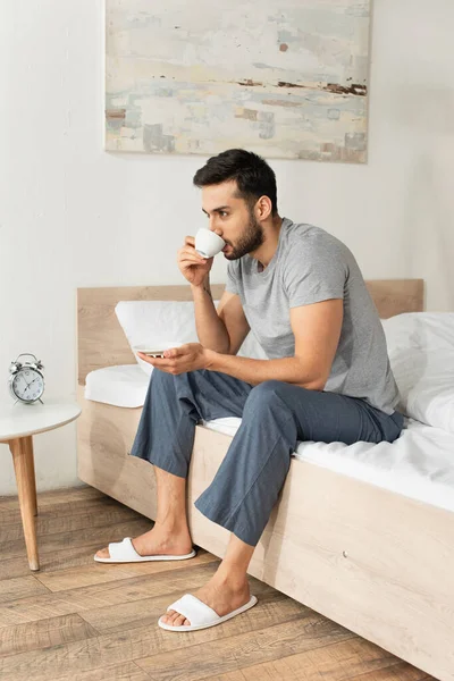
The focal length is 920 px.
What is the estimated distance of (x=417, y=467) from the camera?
1872mm

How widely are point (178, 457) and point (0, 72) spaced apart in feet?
4.56

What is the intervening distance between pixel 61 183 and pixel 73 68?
38 centimetres

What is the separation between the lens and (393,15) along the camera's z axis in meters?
3.62

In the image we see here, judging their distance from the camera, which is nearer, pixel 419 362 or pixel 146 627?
pixel 146 627

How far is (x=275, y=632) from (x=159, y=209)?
5.51 feet

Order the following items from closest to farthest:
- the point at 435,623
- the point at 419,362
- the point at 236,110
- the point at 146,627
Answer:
the point at 435,623, the point at 146,627, the point at 419,362, the point at 236,110

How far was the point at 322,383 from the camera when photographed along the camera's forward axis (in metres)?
2.19

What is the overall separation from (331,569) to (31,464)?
102cm

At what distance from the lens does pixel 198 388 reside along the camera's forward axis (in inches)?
96.1

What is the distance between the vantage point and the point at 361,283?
7.58 ft

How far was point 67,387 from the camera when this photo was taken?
316 cm

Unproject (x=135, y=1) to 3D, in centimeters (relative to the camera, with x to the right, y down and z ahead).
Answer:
(-31, -114, 309)

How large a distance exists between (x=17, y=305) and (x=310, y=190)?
121 cm

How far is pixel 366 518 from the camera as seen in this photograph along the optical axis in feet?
6.17

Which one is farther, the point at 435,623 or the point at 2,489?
the point at 2,489

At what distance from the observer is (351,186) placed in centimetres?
361

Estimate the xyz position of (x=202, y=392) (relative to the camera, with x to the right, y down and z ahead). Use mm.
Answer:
(-65, 137, 2445)

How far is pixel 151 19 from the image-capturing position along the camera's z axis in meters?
3.12

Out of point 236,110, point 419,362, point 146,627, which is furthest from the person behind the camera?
point 236,110

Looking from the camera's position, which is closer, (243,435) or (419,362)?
(243,435)

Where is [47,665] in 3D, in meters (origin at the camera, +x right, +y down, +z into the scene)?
(-0.36, 0.66, 1.86)

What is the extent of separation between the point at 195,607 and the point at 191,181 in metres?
1.69
